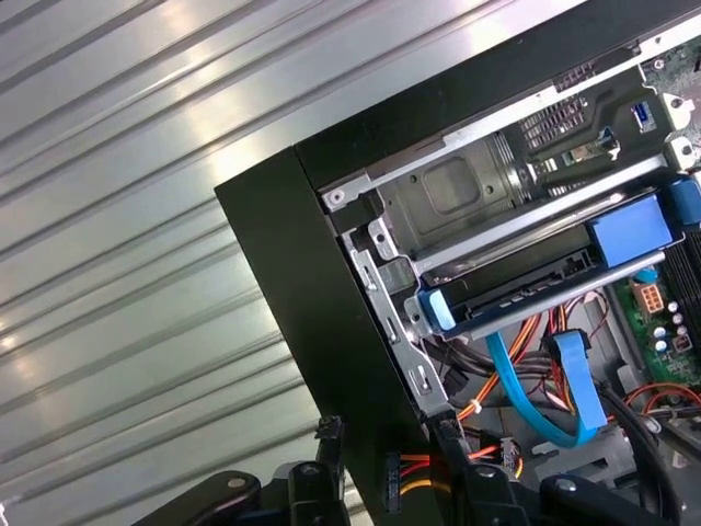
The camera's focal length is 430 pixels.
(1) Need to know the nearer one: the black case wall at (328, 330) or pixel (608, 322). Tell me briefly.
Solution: The black case wall at (328, 330) sits closer.
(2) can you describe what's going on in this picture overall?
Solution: an open computer case sits at an angle on a ribbed metal surface, with its drive bay, colorful wires and part of a green circuit board showing. black gripper parts reach in from the bottom edge of the view.
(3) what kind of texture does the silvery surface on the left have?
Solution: long parallel ridges and grooves
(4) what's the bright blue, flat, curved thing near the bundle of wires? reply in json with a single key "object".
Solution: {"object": "cable"}
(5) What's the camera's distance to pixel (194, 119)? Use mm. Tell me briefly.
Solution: Maybe 338 millimeters.
